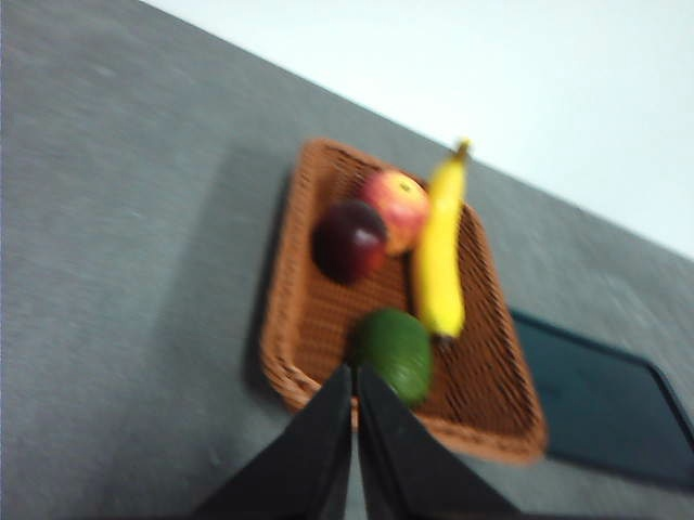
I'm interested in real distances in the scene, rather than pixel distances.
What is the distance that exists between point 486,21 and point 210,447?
24.02 inches

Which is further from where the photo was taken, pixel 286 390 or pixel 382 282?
pixel 382 282

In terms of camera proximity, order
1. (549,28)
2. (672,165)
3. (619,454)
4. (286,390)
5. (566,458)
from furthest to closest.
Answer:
(672,165)
(549,28)
(619,454)
(566,458)
(286,390)

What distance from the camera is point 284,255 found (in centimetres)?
32.3

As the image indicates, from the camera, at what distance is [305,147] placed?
43.7cm

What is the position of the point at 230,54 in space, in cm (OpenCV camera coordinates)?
(-16.0, -26.5, 63.6)

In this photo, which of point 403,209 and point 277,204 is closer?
point 403,209

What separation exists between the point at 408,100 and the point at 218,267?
0.456m

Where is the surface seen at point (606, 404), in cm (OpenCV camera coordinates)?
(24.6, 14.1, 48.4)

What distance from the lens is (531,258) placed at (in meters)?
0.632

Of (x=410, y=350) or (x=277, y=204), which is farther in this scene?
(x=277, y=204)

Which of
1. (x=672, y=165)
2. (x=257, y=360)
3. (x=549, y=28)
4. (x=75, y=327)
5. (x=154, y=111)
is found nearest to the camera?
(x=75, y=327)

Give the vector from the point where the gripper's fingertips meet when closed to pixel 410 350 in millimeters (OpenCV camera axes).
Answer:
(34, 28, 192)

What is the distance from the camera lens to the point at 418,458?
7.9cm

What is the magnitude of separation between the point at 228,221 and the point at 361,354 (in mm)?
172

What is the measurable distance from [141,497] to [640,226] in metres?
0.910

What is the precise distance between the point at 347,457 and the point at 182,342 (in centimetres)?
23.0

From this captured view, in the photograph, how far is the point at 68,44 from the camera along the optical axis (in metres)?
0.483

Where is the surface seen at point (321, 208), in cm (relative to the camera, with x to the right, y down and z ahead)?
(-3.2, -4.9, 46.2)

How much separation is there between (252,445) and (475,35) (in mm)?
591

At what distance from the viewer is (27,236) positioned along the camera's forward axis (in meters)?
0.315

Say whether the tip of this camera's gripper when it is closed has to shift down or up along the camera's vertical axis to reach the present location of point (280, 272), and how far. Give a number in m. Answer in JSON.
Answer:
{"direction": "up", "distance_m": 0.022}

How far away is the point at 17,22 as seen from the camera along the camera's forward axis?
0.471 metres

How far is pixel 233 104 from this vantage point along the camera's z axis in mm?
553

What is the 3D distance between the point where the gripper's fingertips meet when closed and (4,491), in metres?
0.202

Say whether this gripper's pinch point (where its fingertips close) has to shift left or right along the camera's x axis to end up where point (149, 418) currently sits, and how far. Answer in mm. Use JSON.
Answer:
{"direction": "left", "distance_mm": 115}

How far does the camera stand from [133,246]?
0.350m
